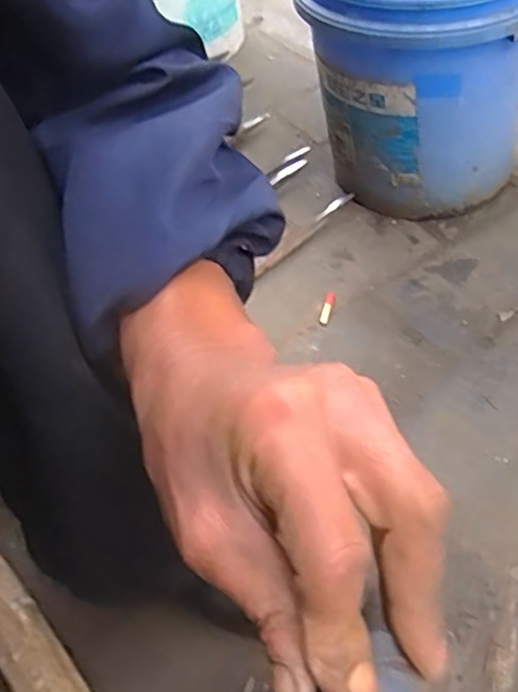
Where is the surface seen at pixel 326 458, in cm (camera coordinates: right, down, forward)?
(2.3, 3.4, 20.9)

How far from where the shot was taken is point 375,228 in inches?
29.58

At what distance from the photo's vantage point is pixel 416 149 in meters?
0.66

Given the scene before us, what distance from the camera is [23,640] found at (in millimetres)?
510

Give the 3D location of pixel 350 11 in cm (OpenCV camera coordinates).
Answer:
(8.4, -30.9, 56.8)

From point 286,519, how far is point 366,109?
55.1 cm

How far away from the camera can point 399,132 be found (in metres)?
0.66

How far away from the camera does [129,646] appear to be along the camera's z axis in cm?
52.5

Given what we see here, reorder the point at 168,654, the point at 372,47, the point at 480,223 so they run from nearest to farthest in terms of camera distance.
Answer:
the point at 168,654 < the point at 372,47 < the point at 480,223

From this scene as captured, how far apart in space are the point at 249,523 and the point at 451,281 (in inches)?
20.10

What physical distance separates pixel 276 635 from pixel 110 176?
20.1 centimetres

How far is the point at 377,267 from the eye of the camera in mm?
716

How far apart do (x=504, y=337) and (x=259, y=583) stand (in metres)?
0.46

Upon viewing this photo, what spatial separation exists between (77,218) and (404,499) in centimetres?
18.9

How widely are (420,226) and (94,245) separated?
519 millimetres

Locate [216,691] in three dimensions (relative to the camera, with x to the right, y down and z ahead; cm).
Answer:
(-2.3, 23.3, 49.0)

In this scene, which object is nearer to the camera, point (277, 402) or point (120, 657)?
point (277, 402)

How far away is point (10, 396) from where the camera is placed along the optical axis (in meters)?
0.31

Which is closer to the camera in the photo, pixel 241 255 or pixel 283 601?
pixel 283 601

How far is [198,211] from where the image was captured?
0.986 ft

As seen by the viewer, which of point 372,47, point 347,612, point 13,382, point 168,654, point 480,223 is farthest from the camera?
point 480,223

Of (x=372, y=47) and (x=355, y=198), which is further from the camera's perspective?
(x=355, y=198)

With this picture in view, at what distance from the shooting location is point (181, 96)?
0.32 m
